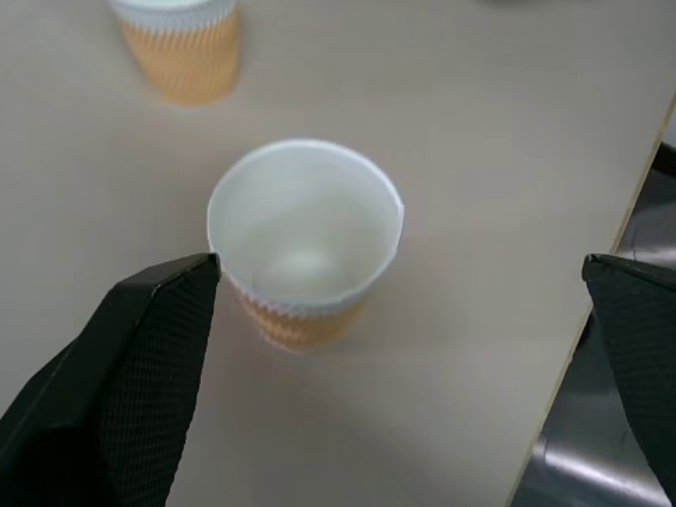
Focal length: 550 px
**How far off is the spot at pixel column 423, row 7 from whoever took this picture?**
38.7 centimeters

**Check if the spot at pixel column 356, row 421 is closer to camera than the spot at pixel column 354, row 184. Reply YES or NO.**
NO

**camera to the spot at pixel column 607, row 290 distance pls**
9.7 centimeters

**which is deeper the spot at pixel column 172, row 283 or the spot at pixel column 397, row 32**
the spot at pixel column 397, row 32

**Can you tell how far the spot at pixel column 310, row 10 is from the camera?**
38.3 centimeters

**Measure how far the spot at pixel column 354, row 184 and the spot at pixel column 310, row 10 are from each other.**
21.7 centimeters

